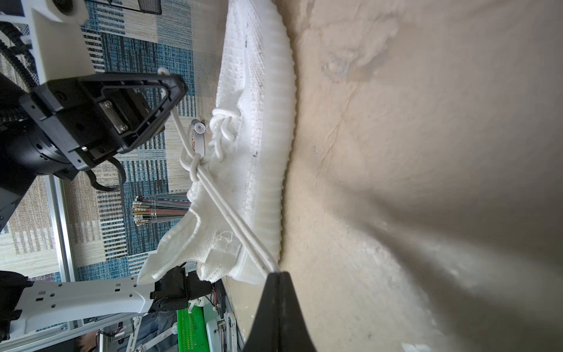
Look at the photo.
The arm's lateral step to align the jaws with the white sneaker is 0.02 m left.
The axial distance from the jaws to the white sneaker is 0.09 m.
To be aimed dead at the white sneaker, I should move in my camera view up.
